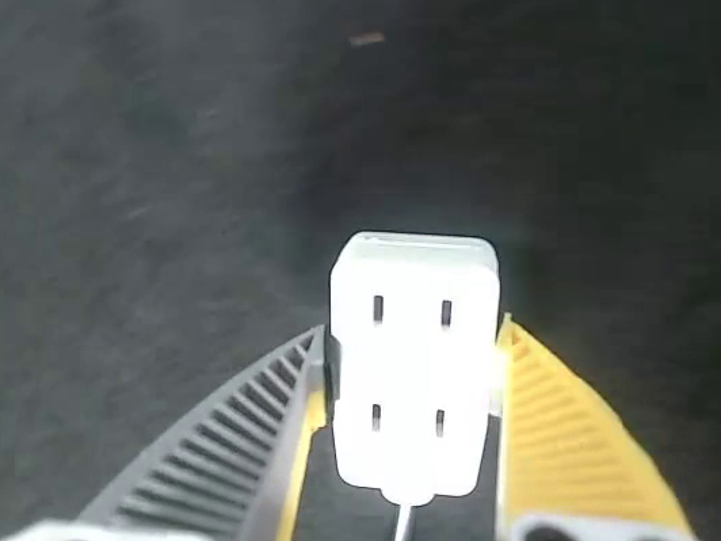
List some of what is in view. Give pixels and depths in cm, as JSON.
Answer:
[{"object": "outlet socket", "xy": [415, 354], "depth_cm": 11.8}]

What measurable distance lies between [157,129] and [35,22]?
0.087ft

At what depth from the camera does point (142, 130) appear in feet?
0.376

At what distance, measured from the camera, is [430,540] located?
0.146 m

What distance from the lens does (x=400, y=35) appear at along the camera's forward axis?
4.23 inches

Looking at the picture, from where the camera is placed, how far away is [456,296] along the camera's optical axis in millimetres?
112

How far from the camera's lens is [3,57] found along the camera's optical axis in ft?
0.361

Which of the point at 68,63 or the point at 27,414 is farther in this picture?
the point at 27,414

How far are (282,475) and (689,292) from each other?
0.086 metres

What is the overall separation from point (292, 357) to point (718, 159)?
86 millimetres

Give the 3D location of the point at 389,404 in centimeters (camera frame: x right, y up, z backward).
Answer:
(0.6, -2.7, -12.4)

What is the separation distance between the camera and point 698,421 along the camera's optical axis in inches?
5.19

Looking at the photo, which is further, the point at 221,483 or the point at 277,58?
the point at 277,58

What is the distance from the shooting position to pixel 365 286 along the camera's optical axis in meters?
0.113

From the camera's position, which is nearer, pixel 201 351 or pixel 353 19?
pixel 353 19

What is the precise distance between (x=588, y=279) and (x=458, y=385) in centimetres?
3.3

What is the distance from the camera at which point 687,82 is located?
0.353 feet

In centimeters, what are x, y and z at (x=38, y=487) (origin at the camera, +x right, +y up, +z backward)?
(-7.5, -5.1, -14.7)
